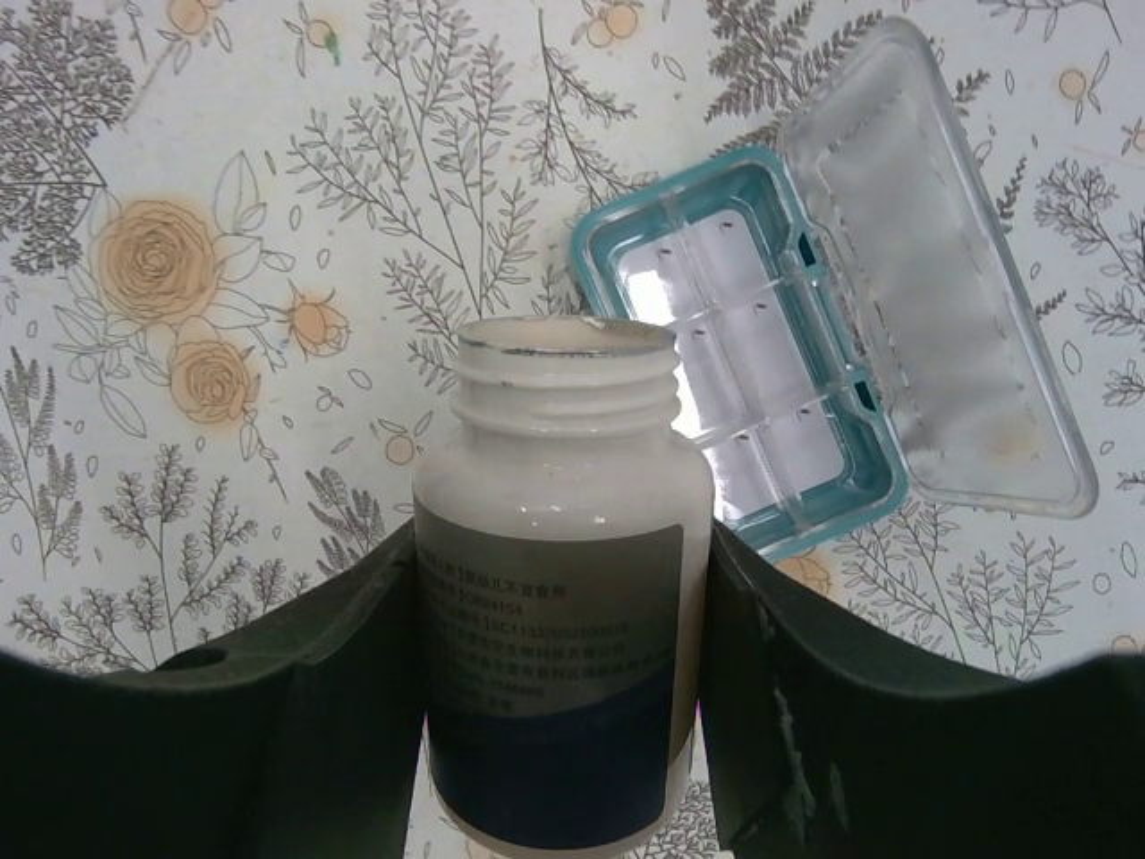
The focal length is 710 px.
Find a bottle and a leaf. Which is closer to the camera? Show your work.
Bottle: pixel (562, 509), depth ~ 9.8 cm
Leaf: pixel (120, 410), depth ~ 22.5 cm
Comparison: 9.8 < 22.5
Closer: bottle
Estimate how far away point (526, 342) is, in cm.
10.9
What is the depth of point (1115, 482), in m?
0.219
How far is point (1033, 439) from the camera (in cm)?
21.9
